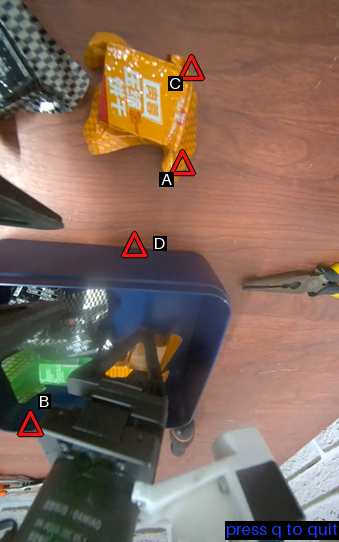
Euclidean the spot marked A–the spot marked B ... 11.0 inches
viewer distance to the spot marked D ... 6.5 inches
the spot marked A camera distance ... 5.0 inches
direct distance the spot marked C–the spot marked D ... 4.7 inches
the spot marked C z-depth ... 4.5 inches
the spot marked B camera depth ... 7.7 inches
